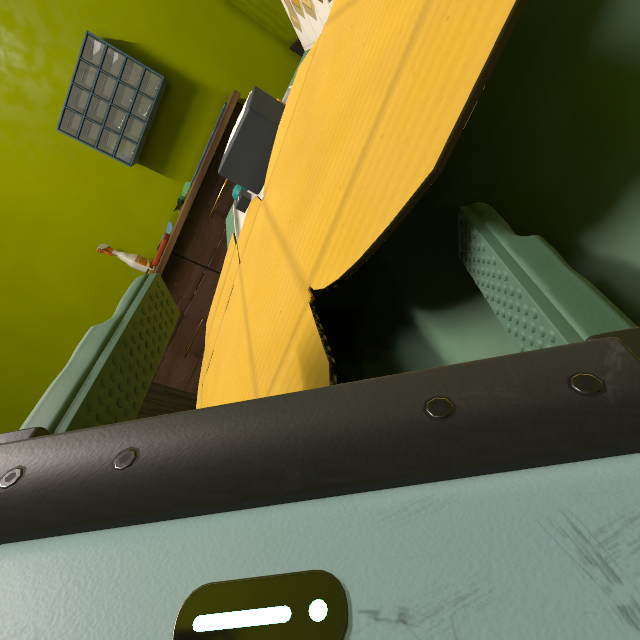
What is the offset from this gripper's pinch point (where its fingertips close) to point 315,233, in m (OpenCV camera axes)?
(0.002, -0.020, 0.041)

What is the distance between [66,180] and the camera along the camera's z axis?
1.879 m

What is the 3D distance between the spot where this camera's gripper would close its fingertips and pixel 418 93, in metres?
0.067

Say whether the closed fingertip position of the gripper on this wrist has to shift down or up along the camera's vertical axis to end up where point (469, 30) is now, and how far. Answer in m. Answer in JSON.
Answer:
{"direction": "up", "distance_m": 0.059}

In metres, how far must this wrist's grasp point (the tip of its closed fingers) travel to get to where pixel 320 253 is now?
0.029

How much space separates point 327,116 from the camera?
0.229 metres

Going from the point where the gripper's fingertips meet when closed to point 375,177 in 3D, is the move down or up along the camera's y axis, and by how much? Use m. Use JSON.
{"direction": "up", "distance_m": 0.030}

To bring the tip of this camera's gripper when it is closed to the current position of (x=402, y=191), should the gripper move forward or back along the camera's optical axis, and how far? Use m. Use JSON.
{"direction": "back", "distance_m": 0.029}

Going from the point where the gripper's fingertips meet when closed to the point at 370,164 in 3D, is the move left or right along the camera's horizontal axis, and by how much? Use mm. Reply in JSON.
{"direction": "right", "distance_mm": 23}

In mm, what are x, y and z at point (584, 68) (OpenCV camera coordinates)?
(103, -98, 156)

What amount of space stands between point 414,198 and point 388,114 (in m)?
0.051

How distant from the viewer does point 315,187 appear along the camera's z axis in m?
0.213

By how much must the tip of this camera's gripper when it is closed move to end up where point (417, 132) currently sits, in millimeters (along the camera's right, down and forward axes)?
(34, -37, -28)

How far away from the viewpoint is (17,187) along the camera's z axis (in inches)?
72.80

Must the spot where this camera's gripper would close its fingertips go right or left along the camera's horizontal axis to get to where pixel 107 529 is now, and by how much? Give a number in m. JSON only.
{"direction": "left", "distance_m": 0.026}

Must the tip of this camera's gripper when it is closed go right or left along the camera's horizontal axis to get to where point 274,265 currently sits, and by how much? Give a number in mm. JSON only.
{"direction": "left", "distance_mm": 24}

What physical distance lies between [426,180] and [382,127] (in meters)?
0.051

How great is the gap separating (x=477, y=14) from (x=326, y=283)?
9.5 centimetres

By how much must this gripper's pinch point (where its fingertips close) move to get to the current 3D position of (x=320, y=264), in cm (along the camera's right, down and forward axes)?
(0.5, -0.3, 2.3)

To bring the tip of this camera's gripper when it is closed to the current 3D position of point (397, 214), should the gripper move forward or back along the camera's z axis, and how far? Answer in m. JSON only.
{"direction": "back", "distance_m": 0.029}
